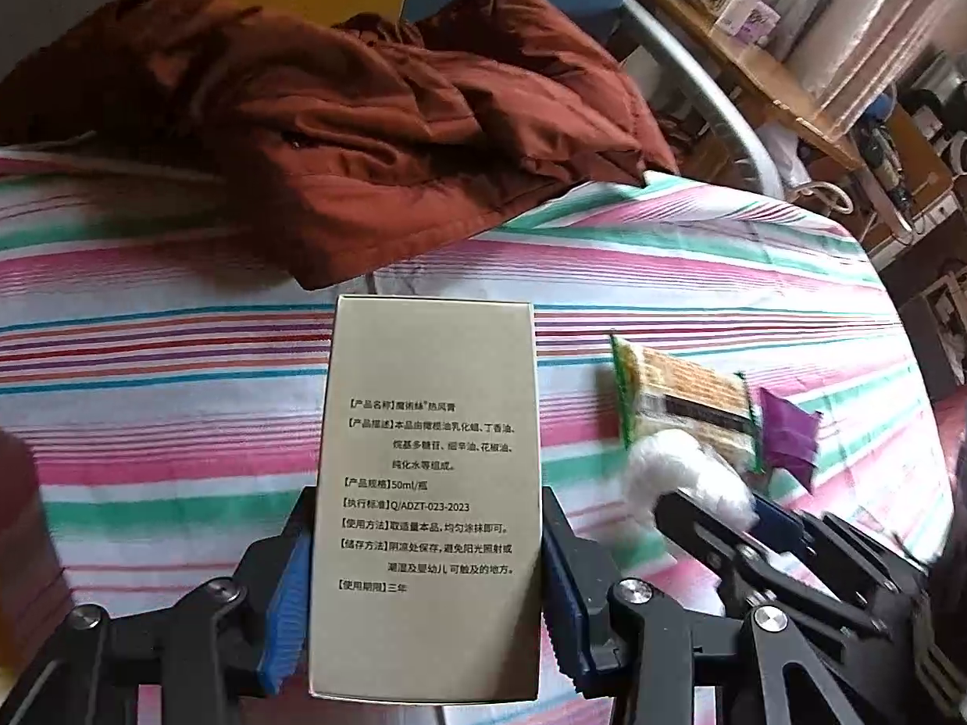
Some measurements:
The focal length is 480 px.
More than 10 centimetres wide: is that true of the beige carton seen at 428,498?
no

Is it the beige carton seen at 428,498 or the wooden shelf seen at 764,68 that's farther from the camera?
the wooden shelf

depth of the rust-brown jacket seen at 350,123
approx. 18.5 centimetres

